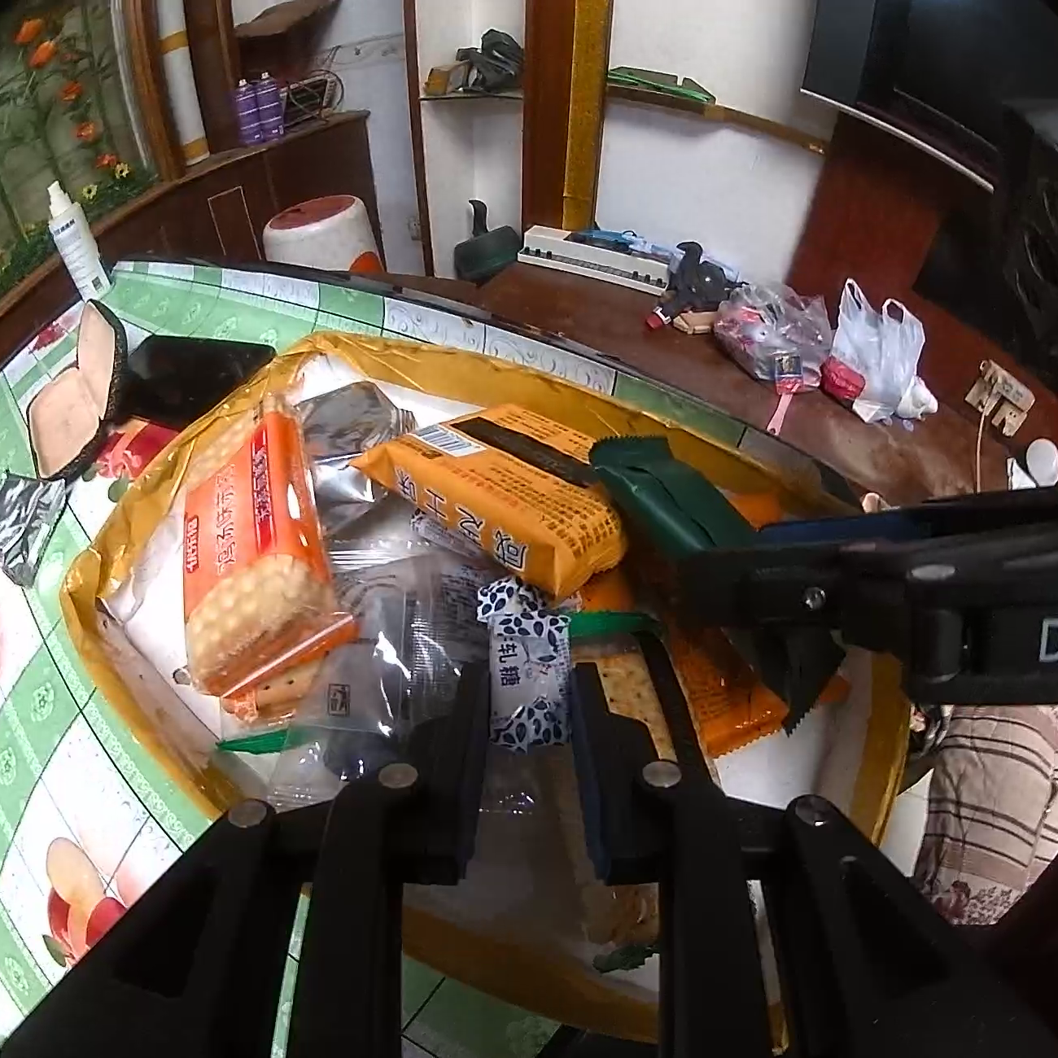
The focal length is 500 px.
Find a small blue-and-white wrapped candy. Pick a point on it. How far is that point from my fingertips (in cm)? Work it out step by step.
Where the fingertips would meet: pixel (528, 677), depth ~ 13.1 cm
Small blue-and-white wrapped candy: pixel (526, 668), depth ~ 11.8 cm
Forward = object depth - fingertip depth = 11.8 - 13.1 = -1.3 cm
Right of the fingertips ~ 0.0 cm
Down from the fingertips ~ -0.6 cm
Distance = sqrt(forward**2 + right**2 + down**2) = sqrt((-1.3)**2 + 0.0**2 + (-0.6)**2) = 1.4 cm
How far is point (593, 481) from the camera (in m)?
0.148
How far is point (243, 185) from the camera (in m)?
0.923
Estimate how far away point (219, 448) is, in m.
0.171
